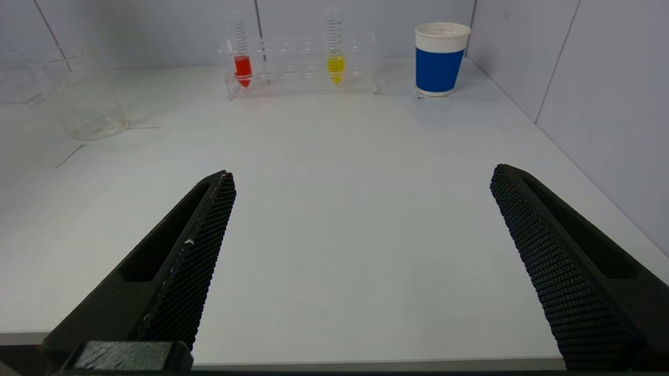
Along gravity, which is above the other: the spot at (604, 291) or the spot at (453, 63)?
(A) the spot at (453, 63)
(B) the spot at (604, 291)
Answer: (B) the spot at (604, 291)
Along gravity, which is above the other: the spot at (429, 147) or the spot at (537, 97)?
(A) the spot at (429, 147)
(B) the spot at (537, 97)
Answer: (B) the spot at (537, 97)
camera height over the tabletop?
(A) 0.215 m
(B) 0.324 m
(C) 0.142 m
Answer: (A) 0.215 m
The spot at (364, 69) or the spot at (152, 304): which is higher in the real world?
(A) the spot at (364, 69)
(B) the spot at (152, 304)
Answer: (B) the spot at (152, 304)
